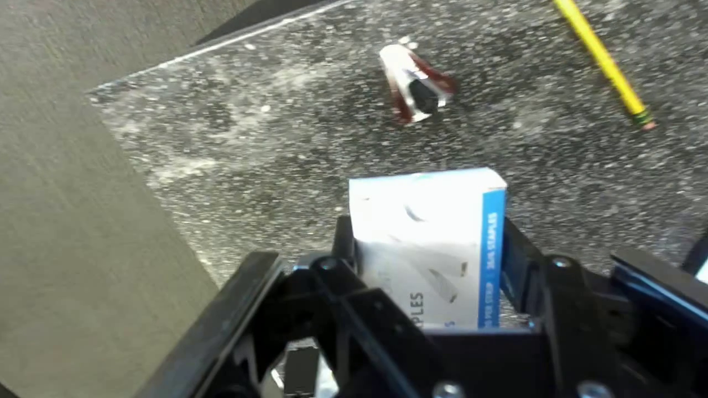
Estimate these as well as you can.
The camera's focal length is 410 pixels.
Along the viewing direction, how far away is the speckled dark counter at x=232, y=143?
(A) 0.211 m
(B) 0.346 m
B
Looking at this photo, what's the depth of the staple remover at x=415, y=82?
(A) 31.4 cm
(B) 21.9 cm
A
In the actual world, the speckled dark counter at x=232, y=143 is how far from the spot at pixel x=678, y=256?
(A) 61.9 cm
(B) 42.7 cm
B
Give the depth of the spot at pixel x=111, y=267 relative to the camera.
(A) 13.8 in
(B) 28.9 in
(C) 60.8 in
C
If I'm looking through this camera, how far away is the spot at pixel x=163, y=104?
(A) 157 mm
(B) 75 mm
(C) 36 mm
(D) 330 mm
D
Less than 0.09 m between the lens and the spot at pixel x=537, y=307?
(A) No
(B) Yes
A
